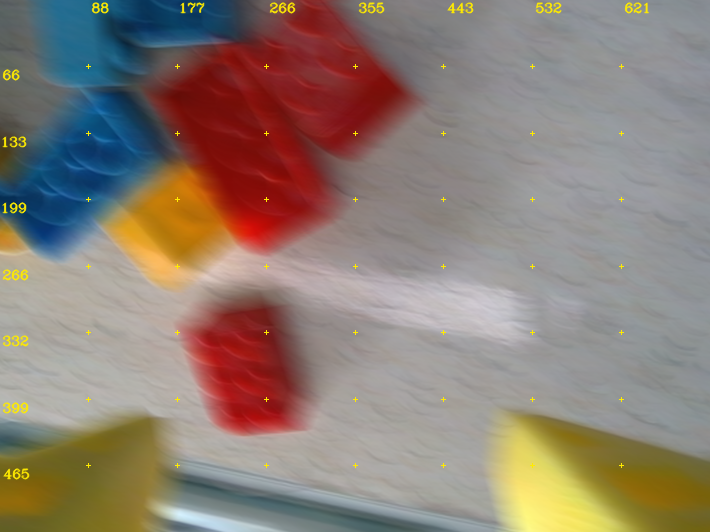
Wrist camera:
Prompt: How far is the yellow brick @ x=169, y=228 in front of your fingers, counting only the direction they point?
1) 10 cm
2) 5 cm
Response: 1)

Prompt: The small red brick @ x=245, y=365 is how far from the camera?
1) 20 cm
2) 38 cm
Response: 1)

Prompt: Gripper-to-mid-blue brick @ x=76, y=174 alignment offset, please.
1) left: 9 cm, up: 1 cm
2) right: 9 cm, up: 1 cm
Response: 1)

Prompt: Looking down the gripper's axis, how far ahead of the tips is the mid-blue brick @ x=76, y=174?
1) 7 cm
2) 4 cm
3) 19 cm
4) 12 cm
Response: 4)

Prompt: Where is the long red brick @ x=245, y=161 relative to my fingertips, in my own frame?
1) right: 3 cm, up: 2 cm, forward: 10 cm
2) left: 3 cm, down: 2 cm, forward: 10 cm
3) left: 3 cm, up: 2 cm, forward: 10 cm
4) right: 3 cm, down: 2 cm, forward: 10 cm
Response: 3)

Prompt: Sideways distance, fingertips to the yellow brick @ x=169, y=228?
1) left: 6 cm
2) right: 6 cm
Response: 1)

